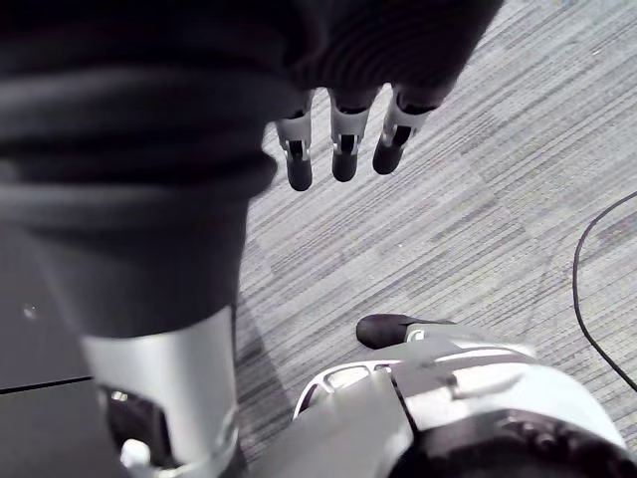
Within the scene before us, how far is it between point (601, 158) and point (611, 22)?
0.925 feet

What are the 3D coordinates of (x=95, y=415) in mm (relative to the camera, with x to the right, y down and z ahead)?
(-219, 170, 306)

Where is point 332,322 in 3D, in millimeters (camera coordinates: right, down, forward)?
(48, 148, 616)

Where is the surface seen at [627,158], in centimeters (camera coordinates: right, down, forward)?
(52.6, -15.0, 48.5)

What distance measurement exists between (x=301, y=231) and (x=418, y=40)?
24.51 inches

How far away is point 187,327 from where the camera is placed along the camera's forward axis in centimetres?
6.5

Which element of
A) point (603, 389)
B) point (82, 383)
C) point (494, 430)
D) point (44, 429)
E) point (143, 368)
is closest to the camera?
point (143, 368)

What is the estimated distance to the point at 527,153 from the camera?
54.5 cm

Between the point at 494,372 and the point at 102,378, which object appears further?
the point at 494,372

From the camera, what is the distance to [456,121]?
61.0 centimetres

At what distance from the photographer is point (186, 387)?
0.07 m

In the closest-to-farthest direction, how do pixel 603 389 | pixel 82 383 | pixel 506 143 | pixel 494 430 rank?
pixel 494 430 < pixel 82 383 < pixel 603 389 < pixel 506 143

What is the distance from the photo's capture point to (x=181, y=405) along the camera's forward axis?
2.69 inches

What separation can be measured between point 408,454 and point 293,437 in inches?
1.59

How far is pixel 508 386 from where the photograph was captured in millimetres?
98

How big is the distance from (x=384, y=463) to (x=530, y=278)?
54.9 cm

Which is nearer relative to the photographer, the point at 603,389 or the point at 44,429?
the point at 44,429

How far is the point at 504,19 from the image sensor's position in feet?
2.03

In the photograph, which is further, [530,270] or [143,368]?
[530,270]

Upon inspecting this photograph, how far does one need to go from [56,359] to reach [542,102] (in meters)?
0.83

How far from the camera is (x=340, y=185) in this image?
0.68 meters

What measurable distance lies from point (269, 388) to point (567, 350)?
53.8 centimetres

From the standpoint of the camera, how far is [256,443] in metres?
0.62
